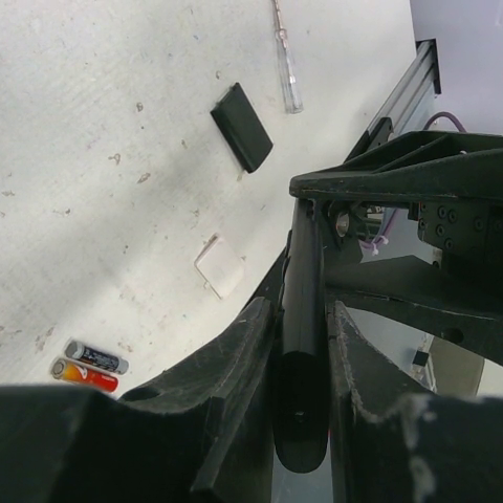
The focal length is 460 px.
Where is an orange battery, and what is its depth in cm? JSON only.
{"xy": [67, 371], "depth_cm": 26.3}
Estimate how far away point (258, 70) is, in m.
0.380
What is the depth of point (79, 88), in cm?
25.2
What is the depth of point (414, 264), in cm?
24.4
